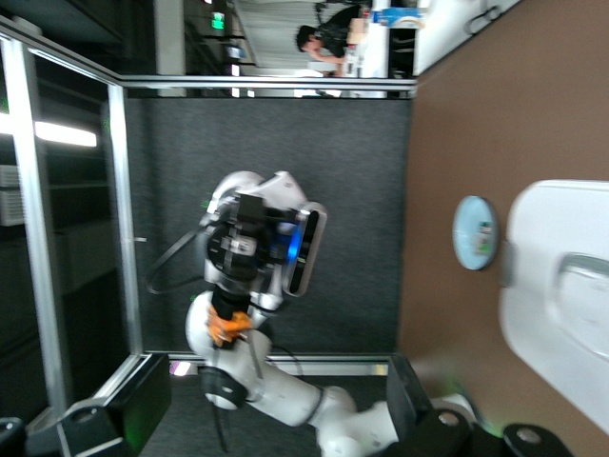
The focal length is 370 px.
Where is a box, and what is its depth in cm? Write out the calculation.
Pixel: (562, 285)
Endpoints: (553, 181), (553, 387)
Size in the image = 387 − 181 = 206 px
Actual size ≈ 23.7 cm
Distance from the camera = focal length × actual size / size in the image = 370 × 23.7 / 206 = 42.6 cm
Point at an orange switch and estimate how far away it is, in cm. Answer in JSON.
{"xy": [227, 325], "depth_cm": 55.0}
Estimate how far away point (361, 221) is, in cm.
160.5
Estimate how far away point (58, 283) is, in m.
1.035
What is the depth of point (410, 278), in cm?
148.8
